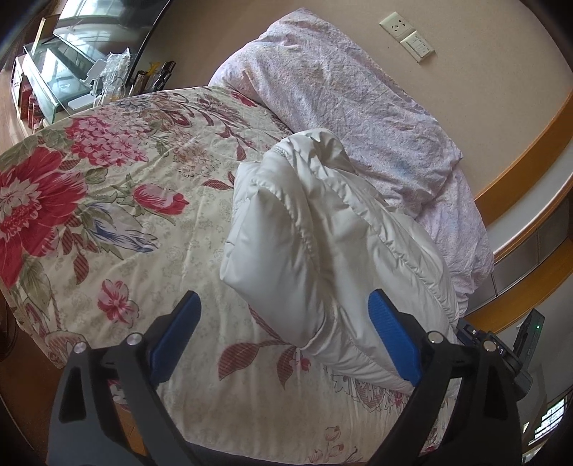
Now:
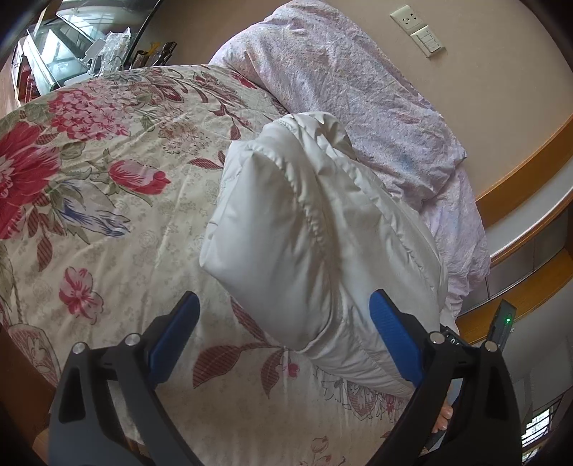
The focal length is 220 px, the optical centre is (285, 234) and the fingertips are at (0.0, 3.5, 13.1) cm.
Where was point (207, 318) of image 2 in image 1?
[229, 320]
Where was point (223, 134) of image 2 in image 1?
[230, 155]
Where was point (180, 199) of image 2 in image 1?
[198, 218]
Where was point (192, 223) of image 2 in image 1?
[211, 238]
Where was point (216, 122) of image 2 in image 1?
[223, 144]
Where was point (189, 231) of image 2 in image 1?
[209, 245]
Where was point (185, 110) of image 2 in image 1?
[194, 134]
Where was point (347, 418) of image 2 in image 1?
[357, 410]
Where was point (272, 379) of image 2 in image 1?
[287, 372]
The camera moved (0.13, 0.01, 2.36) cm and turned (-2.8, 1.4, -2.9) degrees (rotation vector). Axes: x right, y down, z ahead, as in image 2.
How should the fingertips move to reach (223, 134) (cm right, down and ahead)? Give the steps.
Same point in image 1: (230, 155)
Lens distortion: too large to triangulate
Depth ≈ 22.1 cm
Right of the camera ≈ -6.9 cm
Down from the camera ≈ -11.1 cm
From the fingertips = (right, down, depth) − fingertips = (-6.9, -11.1, 22.1) − (0.0, 3.5, 13.1) = (-6.9, -14.6, 9.0) cm
Between the fingers? no
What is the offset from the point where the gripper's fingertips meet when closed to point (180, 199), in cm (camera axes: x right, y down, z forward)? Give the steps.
Same point in image 1: (198, 218)
Lens distortion: too large to triangulate
Depth ≈ 14.2 cm
Right of the camera ≈ -7.5 cm
Down from the camera ≈ -2.4 cm
From the fingertips = (right, down, depth) − fingertips = (-7.5, -2.4, 14.2) − (0.0, 3.5, 13.1) = (-7.5, -5.9, 1.1) cm
Between the fingers? no
